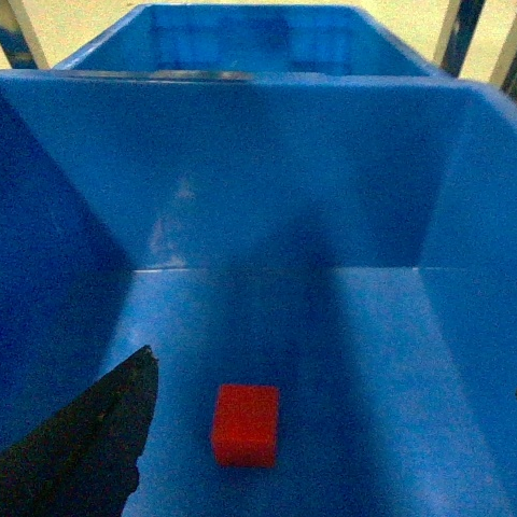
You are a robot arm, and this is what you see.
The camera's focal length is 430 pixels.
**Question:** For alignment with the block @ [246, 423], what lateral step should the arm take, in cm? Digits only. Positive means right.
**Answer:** -4.2

